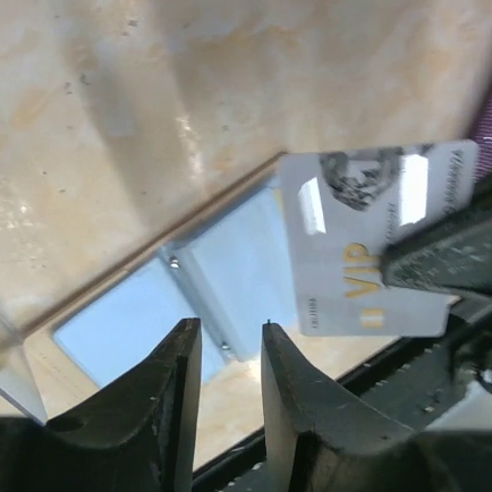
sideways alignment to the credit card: 0.041 m to the right
